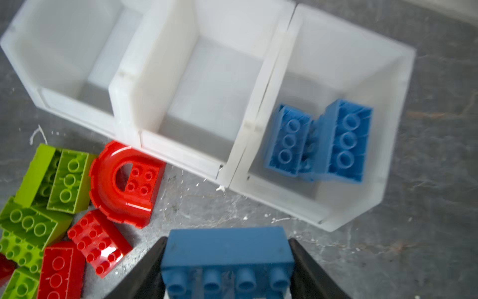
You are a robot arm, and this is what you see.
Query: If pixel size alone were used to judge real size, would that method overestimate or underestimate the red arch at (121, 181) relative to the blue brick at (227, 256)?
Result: Underestimate
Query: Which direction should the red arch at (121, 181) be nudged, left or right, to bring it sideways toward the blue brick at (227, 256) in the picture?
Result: Right
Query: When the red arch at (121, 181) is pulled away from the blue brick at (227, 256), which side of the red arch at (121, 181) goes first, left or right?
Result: Left
